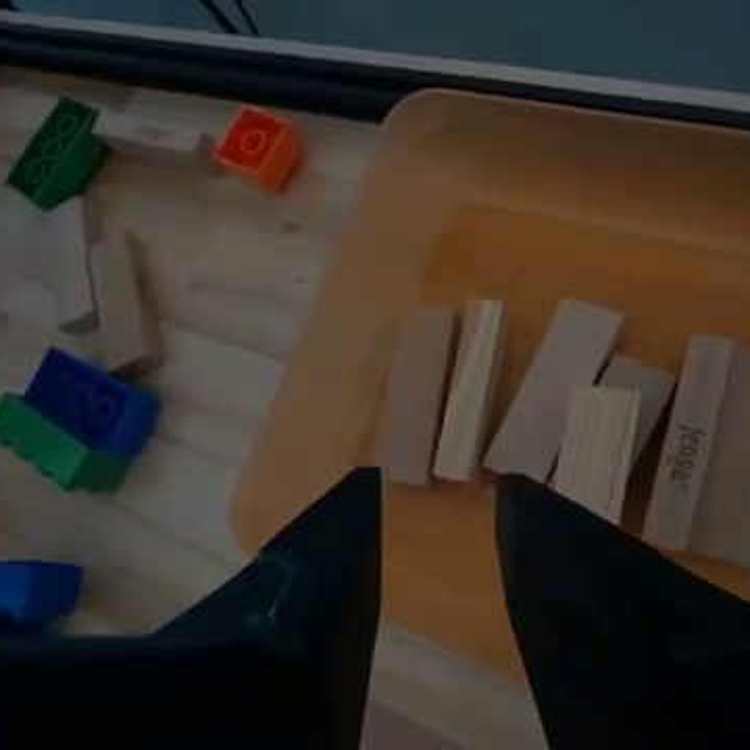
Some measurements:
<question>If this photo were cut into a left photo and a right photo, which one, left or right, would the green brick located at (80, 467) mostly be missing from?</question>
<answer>Right.</answer>
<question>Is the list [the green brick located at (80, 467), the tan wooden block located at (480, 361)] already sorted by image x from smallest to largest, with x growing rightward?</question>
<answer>Yes.</answer>
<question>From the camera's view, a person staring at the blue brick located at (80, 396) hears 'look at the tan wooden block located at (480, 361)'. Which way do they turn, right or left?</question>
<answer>Right.</answer>
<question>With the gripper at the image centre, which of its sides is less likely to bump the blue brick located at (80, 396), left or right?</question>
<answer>Right.</answer>
